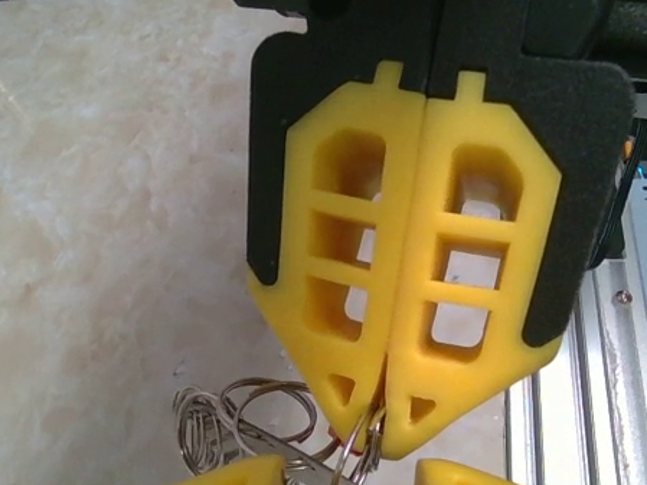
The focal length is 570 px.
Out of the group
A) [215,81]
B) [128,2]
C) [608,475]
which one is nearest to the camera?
[608,475]

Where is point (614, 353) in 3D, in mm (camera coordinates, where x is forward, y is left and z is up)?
(342, -182, -69)

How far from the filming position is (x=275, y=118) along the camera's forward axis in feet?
0.284

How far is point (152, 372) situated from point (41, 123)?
30.6 cm

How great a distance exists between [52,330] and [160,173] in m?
0.156

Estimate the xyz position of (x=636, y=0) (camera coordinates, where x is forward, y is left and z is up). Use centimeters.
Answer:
(8.7, -4.8, 3.7)

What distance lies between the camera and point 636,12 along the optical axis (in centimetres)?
8.9

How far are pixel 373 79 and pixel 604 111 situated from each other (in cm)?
3.1

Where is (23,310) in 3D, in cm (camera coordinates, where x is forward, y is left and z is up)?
(43.8, 22.9, -5.2)

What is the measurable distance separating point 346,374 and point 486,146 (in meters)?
0.043

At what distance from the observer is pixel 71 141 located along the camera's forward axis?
1.763 feet

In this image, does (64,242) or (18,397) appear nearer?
(18,397)

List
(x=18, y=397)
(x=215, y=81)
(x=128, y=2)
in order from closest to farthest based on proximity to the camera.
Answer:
(x=18, y=397), (x=215, y=81), (x=128, y=2)

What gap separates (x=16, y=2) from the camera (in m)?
0.691

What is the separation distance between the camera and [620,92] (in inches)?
2.77

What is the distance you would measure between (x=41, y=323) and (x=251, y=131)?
0.402 metres

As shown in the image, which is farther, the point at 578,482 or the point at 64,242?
the point at 64,242

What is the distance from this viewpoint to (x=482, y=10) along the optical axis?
0.073m

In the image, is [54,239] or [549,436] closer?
[549,436]

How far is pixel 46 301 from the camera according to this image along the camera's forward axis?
439 mm

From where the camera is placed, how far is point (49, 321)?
427 millimetres

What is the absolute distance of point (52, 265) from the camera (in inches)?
18.01

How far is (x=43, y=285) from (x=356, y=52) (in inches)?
17.05
